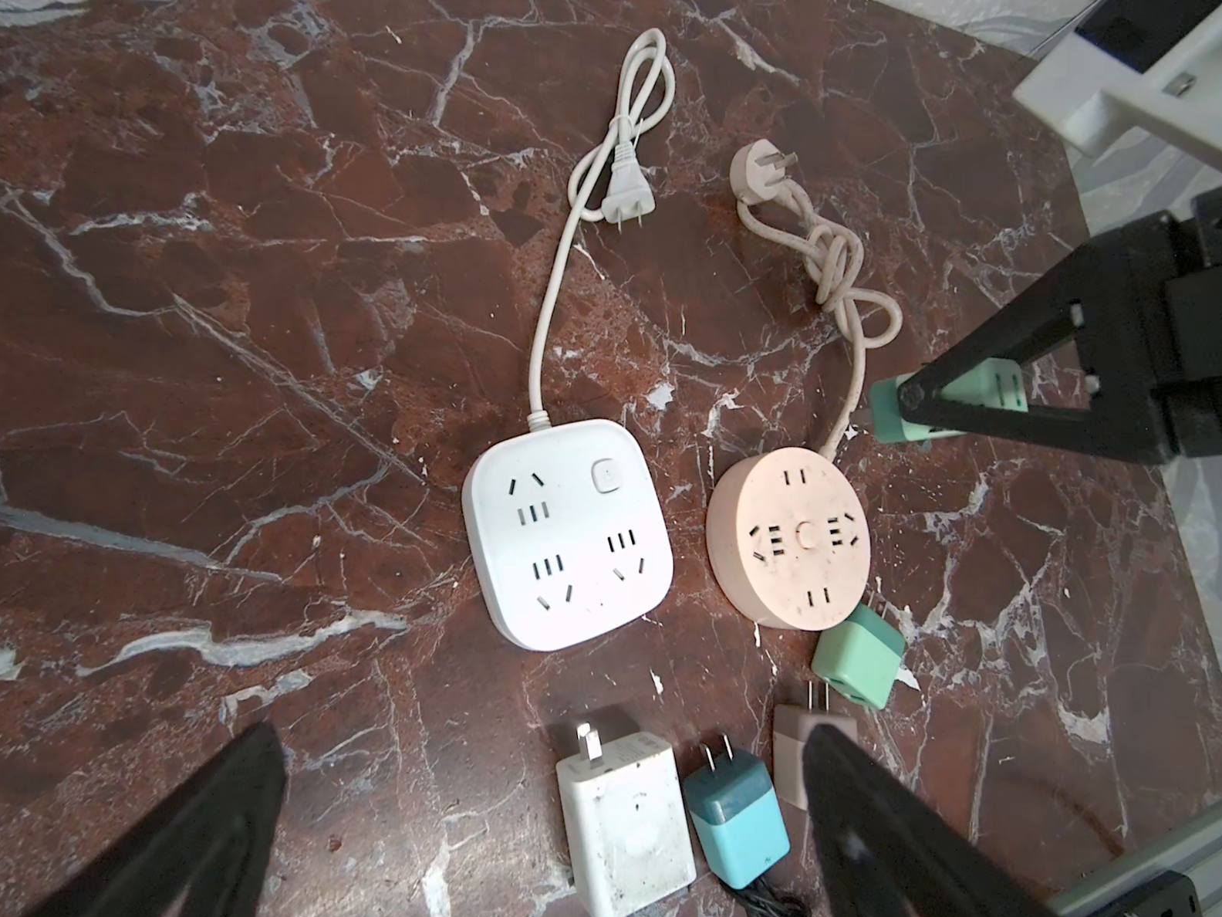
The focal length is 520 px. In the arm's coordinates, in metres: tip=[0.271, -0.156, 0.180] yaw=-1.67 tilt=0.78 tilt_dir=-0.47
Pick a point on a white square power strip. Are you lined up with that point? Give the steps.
White square power strip: pixel (569, 535)
Where the gripper would land if lowered straight down: (424, 665)
Offset right in the picture ~ 0.064 m
Offset up in the picture ~ 0.057 m
Picture right, in the arm's axes = (cos(yaw), sin(yaw)) = (cos(-1.67), sin(-1.67)) = (-0.099, -0.995)
Picture up, in the arm's axes = (-sin(yaw), cos(yaw)) = (0.995, -0.099)
Move = offset right * picture right + offset up * picture up = 0.064 * (-0.099, -0.995) + 0.057 * (0.995, -0.099) = (0.050, -0.069) m
New position = tip + move = (0.271, -0.156) + (0.050, -0.069) = (0.321, -0.225) m
Length of the move = sqrt(0.050**2 + (-0.069)**2) = 0.085 m
Lined up (within 0.02 m)? 0.085 >= 0.02, so no
